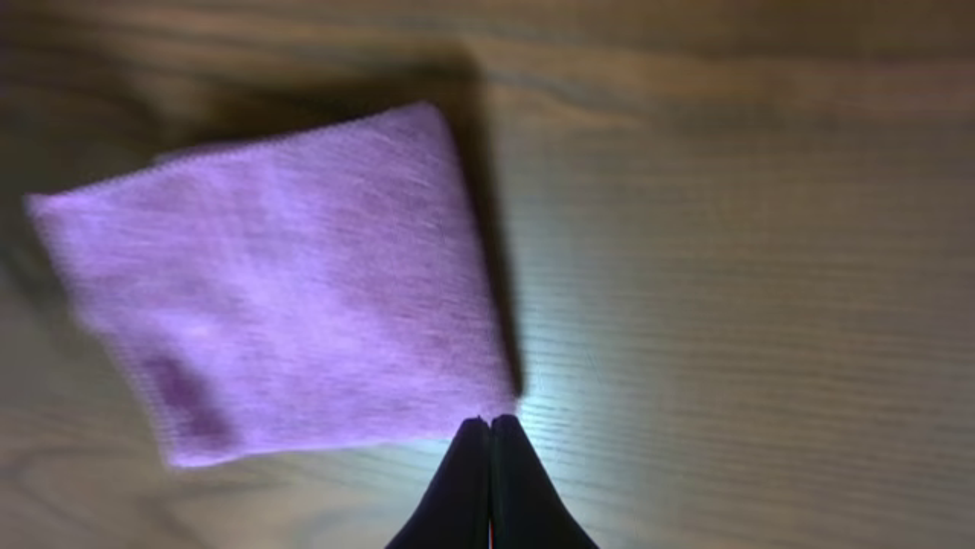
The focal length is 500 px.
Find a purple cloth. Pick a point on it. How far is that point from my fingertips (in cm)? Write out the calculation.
Where the fingertips would meet: at (481, 454), depth ≈ 9.5 cm
Purple cloth: at (268, 261), depth ≈ 17.4 cm
Ahead = object depth − fingertip depth = 17.4 − 9.5 = 7.9 cm
Right of the fingertips ≈ -7.5 cm
Down from the fingertips ≈ -3.9 cm
Total distance = √(ahead² + right² + down²) = √(7.9² + (-7.5)² + (-3.9)²) = 11.6 cm
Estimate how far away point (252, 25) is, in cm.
18.3
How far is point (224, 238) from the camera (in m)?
0.174
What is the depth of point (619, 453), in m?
0.204
